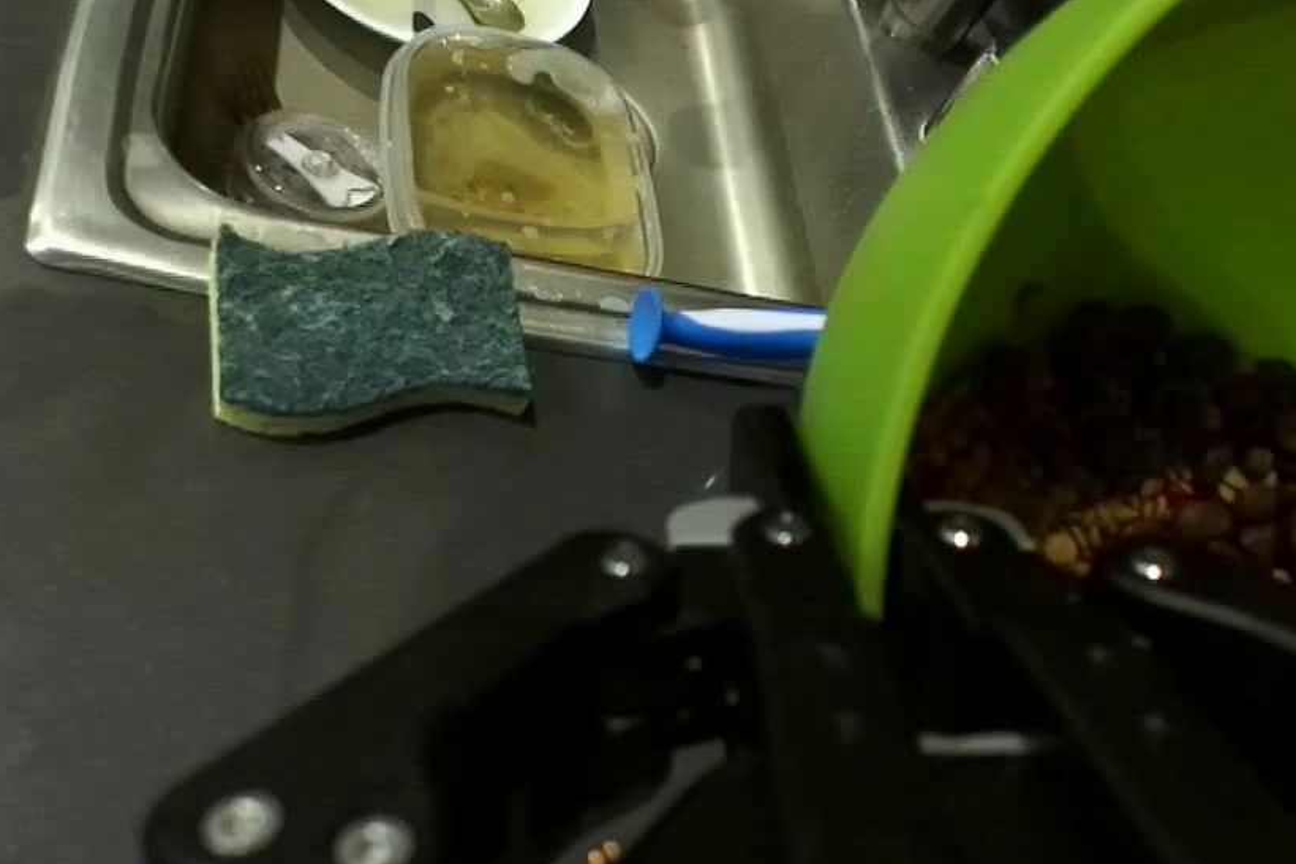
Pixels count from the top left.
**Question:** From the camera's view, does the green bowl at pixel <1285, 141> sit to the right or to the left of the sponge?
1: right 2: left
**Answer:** 1

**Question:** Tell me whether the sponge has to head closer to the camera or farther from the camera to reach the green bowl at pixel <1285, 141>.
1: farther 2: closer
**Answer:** 2

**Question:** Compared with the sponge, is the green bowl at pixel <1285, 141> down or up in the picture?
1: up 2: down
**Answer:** 1

